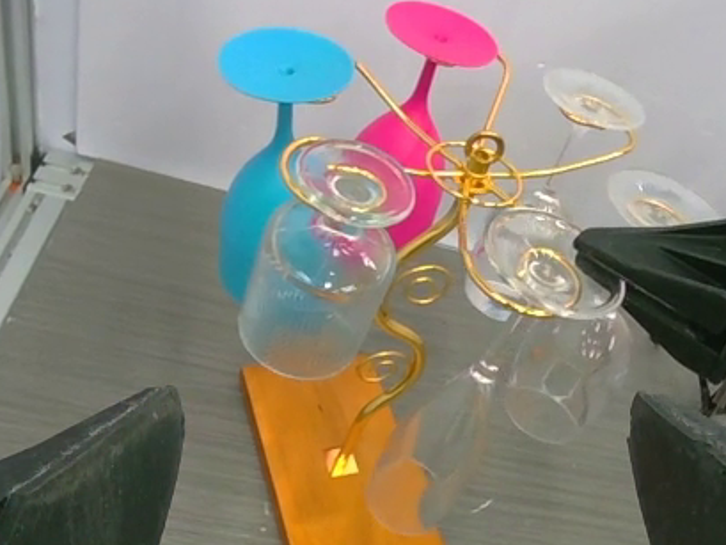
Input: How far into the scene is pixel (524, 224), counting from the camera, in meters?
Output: Roughly 0.358 meters.
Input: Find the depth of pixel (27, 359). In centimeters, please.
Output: I'd estimate 64.4 centimeters.
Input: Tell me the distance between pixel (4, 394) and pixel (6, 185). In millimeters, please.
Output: Looks like 294 millimeters.
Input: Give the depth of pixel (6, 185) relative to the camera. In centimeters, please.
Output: I'd say 82.6 centimeters.
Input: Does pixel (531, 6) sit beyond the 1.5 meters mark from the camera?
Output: no
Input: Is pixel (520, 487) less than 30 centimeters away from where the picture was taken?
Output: no
